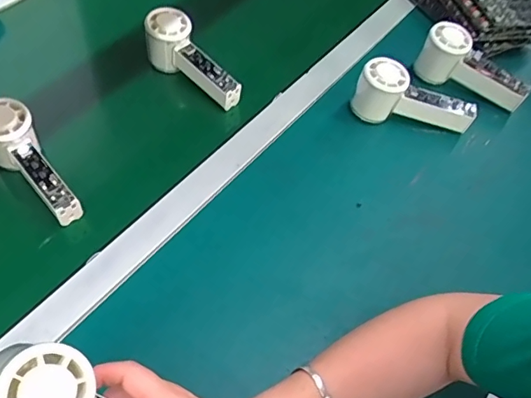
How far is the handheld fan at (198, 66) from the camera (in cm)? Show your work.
Endpoints: (150, 11), (228, 111)
True size ~ 16.6 cm
Apparent size = sqrt((228 - 150)**2 + (111 - 11)**2) = 127 px
Focal length ~ 480 px
Depth = focal length * true size / apparent size = 480 * 16.6 / 127 = 62.7 cm
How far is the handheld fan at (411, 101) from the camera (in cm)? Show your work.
Endpoints: (359, 75), (468, 129)
True size ~ 15.6 cm
Apparent size = sqrt((468 - 359)**2 + (129 - 75)**2) = 122 px
Depth = focal length * true size / apparent size = 480 * 15.6 / 122 = 61.4 cm
